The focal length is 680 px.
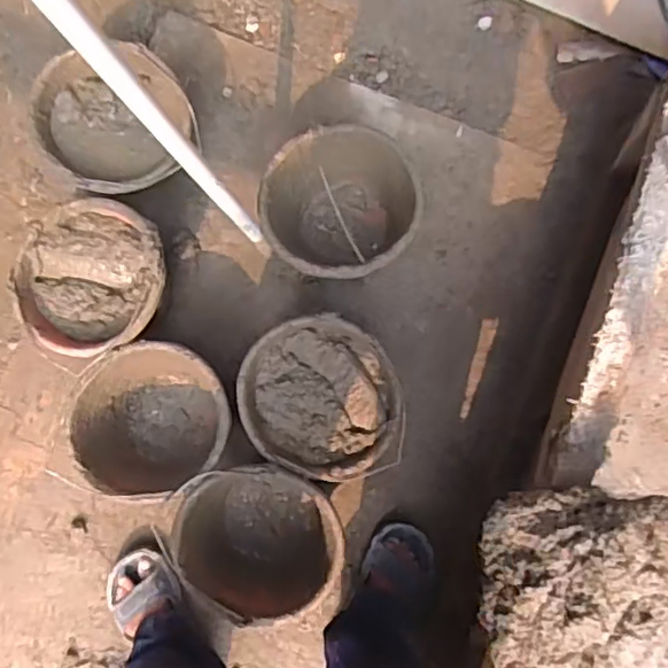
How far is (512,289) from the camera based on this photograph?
1183mm

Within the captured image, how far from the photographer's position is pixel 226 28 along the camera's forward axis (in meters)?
1.267

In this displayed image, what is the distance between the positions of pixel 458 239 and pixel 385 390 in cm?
33.4

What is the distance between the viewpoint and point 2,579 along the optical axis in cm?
117.7

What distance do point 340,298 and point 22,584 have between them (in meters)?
0.740

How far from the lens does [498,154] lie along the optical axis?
1206 mm

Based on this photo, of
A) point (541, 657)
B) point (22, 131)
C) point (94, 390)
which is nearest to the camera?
point (541, 657)

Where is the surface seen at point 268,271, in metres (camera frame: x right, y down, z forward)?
(-0.118, -0.112, 1.219)

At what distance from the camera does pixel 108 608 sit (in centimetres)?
115.6

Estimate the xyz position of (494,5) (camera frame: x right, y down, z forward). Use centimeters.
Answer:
(29.2, -60.0, 124.2)

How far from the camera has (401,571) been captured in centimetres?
110.8

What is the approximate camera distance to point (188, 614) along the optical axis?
1129 millimetres

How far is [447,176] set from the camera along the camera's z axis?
1.219 m

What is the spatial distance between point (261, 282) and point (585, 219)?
57.1 cm

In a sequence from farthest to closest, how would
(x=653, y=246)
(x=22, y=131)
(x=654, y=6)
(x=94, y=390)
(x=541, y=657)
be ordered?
(x=22, y=131), (x=654, y=6), (x=94, y=390), (x=653, y=246), (x=541, y=657)

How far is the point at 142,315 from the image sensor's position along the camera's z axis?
1041 mm

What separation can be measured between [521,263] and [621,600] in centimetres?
62.7

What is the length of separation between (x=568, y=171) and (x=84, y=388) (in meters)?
0.888

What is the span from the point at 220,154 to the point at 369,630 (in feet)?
2.801

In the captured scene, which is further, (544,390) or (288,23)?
(288,23)

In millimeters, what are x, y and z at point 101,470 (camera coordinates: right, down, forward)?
(-359, 210, 1051)

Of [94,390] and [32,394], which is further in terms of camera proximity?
[32,394]
